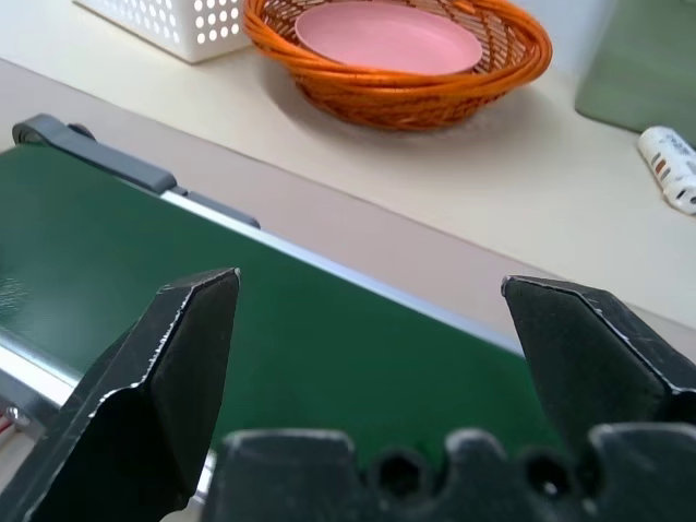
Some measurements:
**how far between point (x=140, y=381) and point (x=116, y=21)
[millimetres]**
I get 511 millimetres.

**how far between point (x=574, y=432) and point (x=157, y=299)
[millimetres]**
I get 75 millimetres.

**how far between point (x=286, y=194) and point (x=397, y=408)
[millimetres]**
I get 197 millimetres.

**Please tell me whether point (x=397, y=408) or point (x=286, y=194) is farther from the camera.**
Point (x=286, y=194) is further away.

